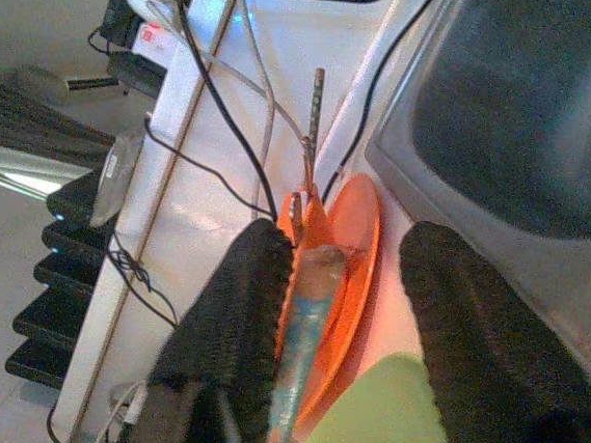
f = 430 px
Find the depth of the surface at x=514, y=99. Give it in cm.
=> The z-distance from the camera to the surface at x=514, y=99 is 38.9 centimetres.
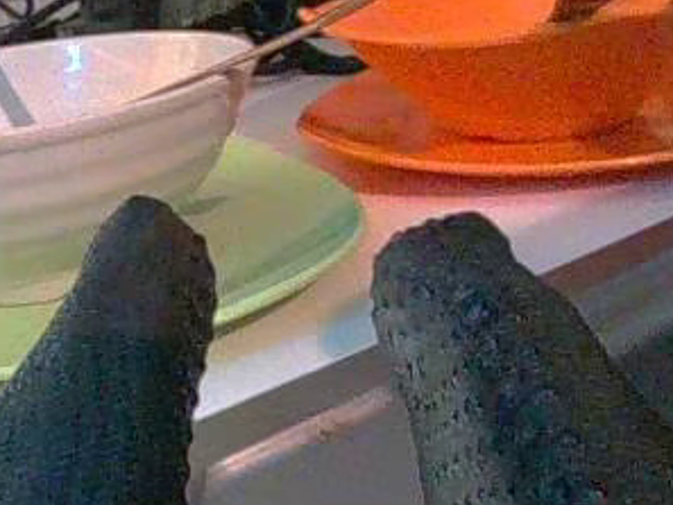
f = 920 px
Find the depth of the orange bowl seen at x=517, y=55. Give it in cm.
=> The z-distance from the camera to the orange bowl seen at x=517, y=55 is 33.1 centimetres.
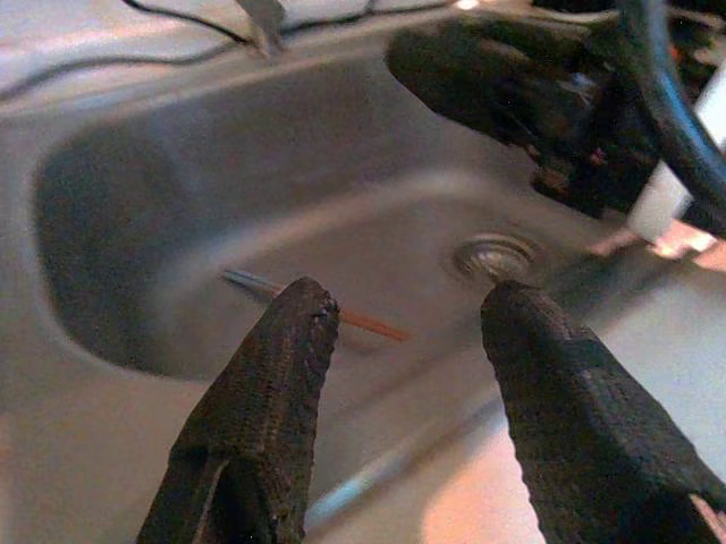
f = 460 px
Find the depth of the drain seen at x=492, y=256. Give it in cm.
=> The z-distance from the camera to the drain seen at x=492, y=256 is 49.4 centimetres.
